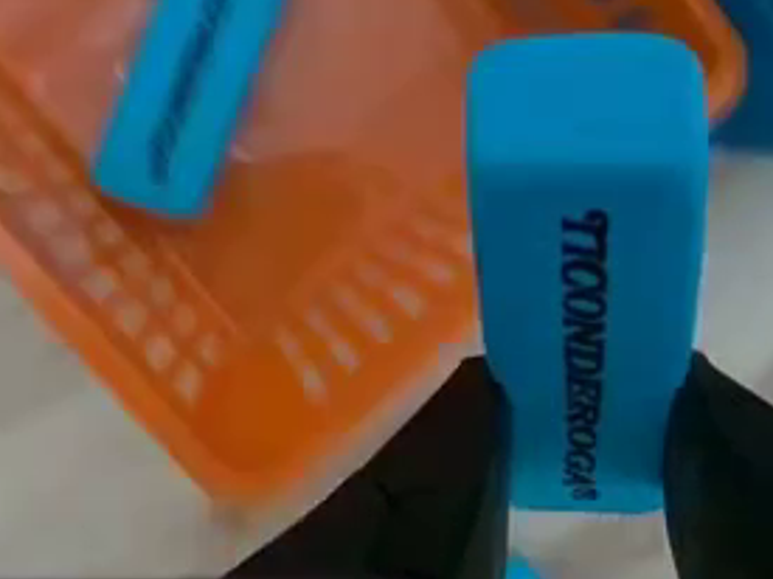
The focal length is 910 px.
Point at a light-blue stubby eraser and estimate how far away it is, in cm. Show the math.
Pixel: (583, 195)
Endpoints: (479, 274), (698, 274)
Span in pixels = 698 − 479 = 219 px
True span ≈ 1.9 cm
Distance from the camera = focal length × true span / span in pixels = 910 × 1.9 / 219 = 7.9 cm
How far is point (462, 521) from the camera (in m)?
0.066
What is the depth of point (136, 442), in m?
0.186
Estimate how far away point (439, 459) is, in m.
0.077
